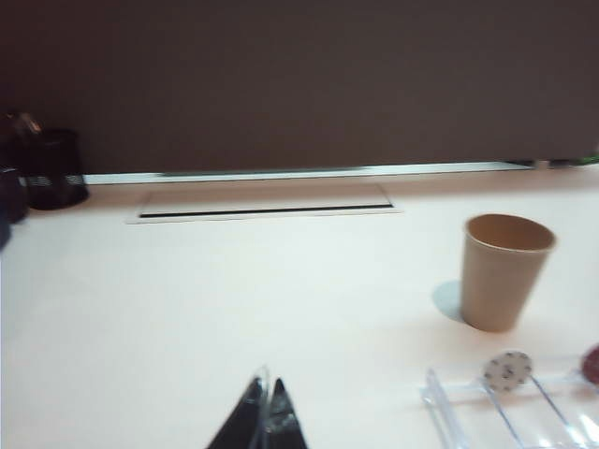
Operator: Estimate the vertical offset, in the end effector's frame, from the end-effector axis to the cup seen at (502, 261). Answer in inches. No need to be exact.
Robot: 5 inches down
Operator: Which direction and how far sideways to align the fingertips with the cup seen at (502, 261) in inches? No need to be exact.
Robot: 7 inches to the right
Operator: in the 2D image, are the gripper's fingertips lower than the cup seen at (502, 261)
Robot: yes
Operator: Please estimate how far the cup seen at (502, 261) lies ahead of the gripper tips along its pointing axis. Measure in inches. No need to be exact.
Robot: 9 inches
